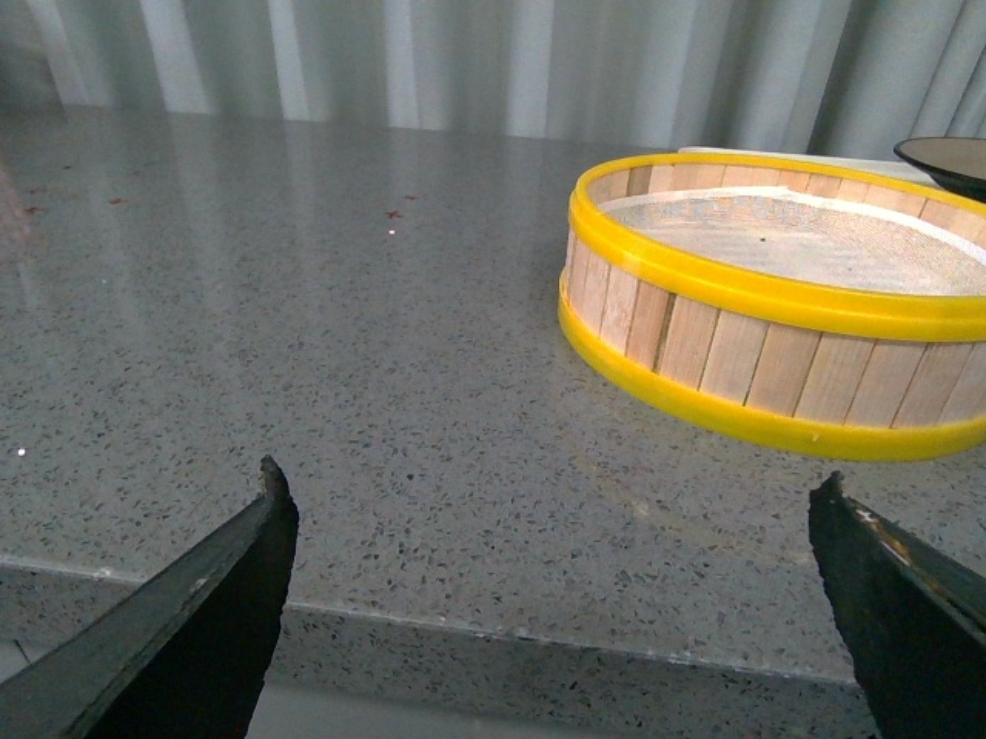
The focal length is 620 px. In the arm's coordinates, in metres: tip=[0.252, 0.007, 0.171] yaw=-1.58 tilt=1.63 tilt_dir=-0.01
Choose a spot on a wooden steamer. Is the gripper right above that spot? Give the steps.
Wooden steamer: pixel (768, 357)
Spot straight below the gripper: below the image
Offset right in the image ≈ 0.092 m
Offset up in the image ≈ 0.121 m
Image right, in the arm's axes = (cos(yaw), sin(yaw)) = (cos(-1.58), sin(-1.58)) = (-0.009, -1.000)
Image up, in the arm's axes = (-sin(yaw), cos(yaw)) = (1.000, -0.009)
Move = offset right · image right + offset up · image up = 0.092 · (-0.009, -1.000) + 0.121 · (1.000, -0.009) = (0.120, -0.093) m
Target = tip + move = (0.252, 0.007) + (0.120, -0.093) = (0.372, -0.086) m
Distance to move = √(0.120² + (-0.093)²) = 0.152 m
Lined up (within 0.02 m)? 0.152 ≥ 0.02, so no
